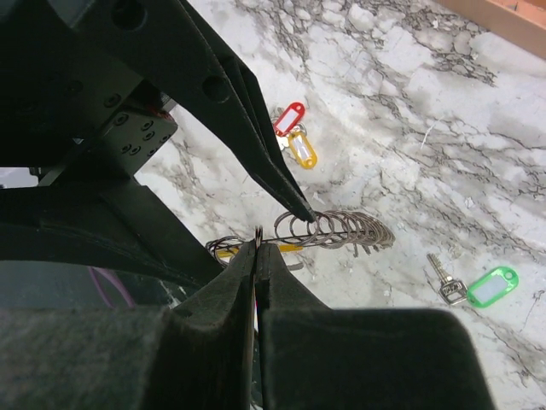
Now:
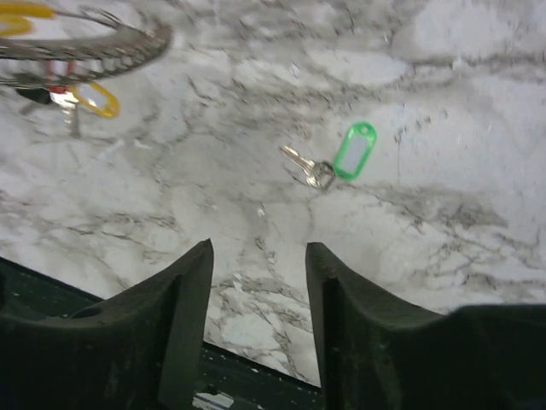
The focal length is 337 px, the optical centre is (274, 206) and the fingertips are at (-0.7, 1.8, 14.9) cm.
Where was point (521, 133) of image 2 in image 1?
out of view
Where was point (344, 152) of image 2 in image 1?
[482, 283]
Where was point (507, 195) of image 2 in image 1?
out of view
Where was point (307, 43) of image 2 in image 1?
[490, 188]
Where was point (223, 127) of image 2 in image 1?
[389, 216]
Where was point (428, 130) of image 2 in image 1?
out of view
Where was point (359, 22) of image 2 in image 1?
[543, 192]
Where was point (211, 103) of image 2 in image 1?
[388, 195]
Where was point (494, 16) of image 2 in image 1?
out of view
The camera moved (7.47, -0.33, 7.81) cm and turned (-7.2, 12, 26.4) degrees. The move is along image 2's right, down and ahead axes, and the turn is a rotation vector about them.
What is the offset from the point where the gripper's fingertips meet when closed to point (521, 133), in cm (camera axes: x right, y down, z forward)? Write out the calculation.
Match in image 1: out of view, so can't triangulate
Depth ≈ 24.7 cm
Right of the camera ≈ 18.4 cm
Down from the camera ≈ -5.4 cm
From the fingertips = (right, down, depth) − fingertips = (18.4, -5.4, 24.7) − (-0.7, 1.8, 14.9) = (19.1, -7.2, 9.8) cm
Would closing now pinch that exact spot? no
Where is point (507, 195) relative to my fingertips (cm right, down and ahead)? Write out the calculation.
Match in image 1: out of view, so can't triangulate
Depth ≈ 25.8 cm
Right of the camera ≈ 18.1 cm
Down from the camera ≈ -0.9 cm
From the fingertips = (right, down, depth) − fingertips = (18.1, -0.9, 25.8) − (-0.7, 1.8, 14.9) = (18.8, -2.7, 10.9) cm
Would closing now pinch that exact spot? no
